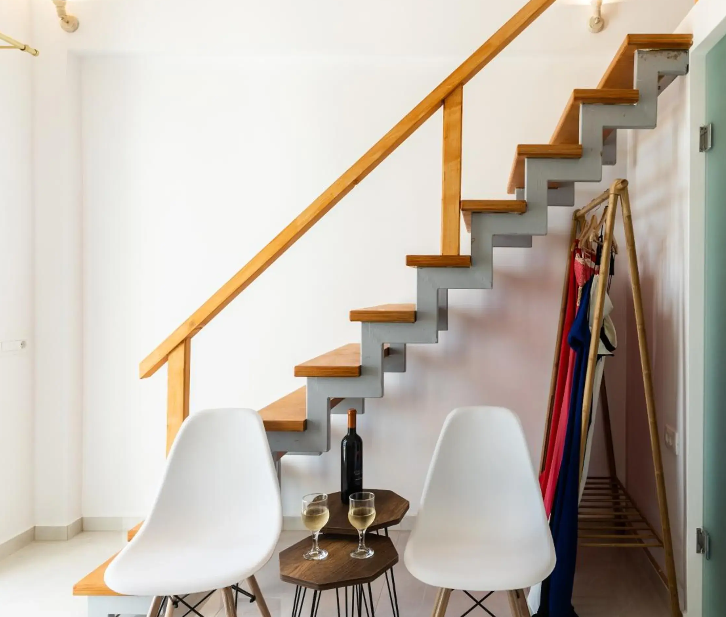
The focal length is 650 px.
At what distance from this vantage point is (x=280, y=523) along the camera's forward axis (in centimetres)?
225

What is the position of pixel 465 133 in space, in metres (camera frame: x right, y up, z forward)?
(0.55, 0.94, 3.49)

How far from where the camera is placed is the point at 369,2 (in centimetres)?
344

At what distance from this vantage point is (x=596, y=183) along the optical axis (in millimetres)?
3460

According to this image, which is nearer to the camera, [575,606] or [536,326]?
[575,606]

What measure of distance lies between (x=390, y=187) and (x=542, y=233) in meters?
1.12

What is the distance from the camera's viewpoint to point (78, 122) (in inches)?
140

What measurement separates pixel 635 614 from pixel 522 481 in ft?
3.02

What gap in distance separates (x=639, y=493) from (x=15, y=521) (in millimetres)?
3195

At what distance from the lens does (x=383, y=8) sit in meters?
3.44

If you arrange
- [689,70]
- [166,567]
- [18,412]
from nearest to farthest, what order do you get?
[166,567] < [689,70] < [18,412]

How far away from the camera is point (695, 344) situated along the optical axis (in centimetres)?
249

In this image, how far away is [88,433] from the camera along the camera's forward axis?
3.63 metres

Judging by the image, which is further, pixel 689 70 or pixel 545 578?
pixel 689 70

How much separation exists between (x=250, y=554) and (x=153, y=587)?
12.5 inches

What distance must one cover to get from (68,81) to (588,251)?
283 centimetres

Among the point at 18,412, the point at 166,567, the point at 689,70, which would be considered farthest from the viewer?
the point at 18,412

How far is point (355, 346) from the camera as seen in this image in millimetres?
3511

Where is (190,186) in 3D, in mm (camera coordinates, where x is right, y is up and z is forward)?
(-961, 681, 3579)

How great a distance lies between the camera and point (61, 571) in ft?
10.2

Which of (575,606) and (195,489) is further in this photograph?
(575,606)

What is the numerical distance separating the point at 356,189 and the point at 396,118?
0.44m

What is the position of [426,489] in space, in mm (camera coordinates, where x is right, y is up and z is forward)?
(226, -644, 2358)
